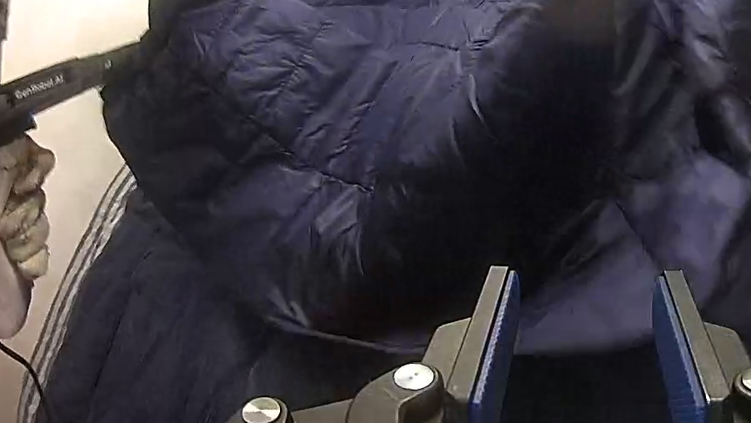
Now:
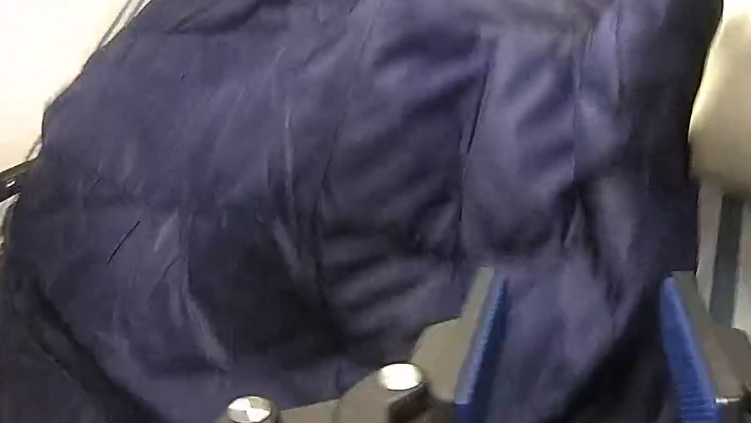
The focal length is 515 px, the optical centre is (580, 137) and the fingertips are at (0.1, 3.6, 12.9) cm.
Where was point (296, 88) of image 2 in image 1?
[450, 52]
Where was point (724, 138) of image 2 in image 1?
out of view
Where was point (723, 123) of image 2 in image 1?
out of view
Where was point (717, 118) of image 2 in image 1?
out of view
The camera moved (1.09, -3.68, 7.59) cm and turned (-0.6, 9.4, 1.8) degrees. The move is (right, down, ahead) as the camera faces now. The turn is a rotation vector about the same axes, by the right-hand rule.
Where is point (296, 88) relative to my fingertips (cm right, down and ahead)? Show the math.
Match in image 1: (450, 52)
Lens distortion: too large to triangulate
Depth ≈ 23.9 cm
Right of the camera ≈ -14.8 cm
Down from the camera ≈ -2.6 cm
Offset = (right, down, depth) − fingertips = (-14.8, -2.6, 23.9) − (0.1, 3.6, 12.9) = (-14.9, -6.2, 11.0) cm
Between the fingers? no
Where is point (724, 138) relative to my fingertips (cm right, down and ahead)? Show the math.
Match in image 1: out of view, so can't triangulate
Depth ≈ 17.7 cm
Right of the camera ≈ 5.1 cm
Down from the camera ≈ 0.0 cm
Offset = (right, down, depth) − fingertips = (5.1, 0.0, 17.7) − (0.1, 3.6, 12.9) = (5.0, -3.6, 4.8) cm
Between the fingers? no
